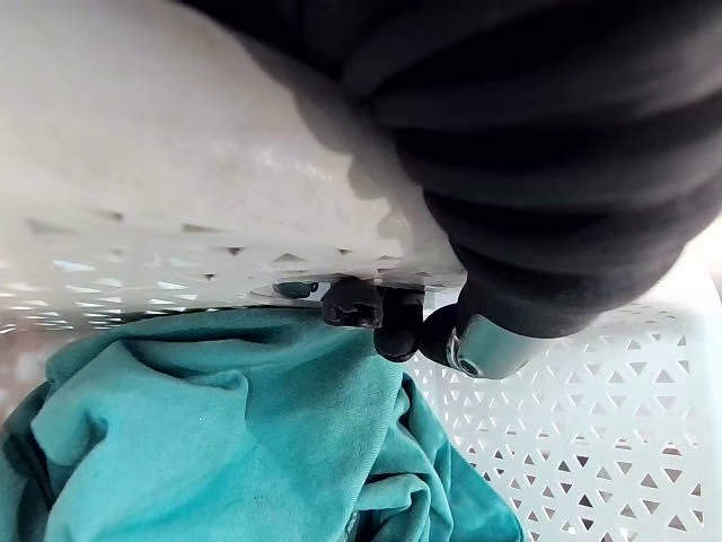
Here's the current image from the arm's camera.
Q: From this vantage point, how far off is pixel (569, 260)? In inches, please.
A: Pixel (569, 260) sits about 2.1 inches away.
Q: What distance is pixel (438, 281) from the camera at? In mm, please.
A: About 112 millimetres.
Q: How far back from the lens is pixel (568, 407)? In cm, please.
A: Maybe 18.0 centimetres.
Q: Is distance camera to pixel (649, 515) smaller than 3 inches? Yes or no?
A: No
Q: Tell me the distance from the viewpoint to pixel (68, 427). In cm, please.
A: 9.9 centimetres, roughly.
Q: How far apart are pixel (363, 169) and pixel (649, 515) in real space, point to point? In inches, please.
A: They're about 7.7 inches apart.
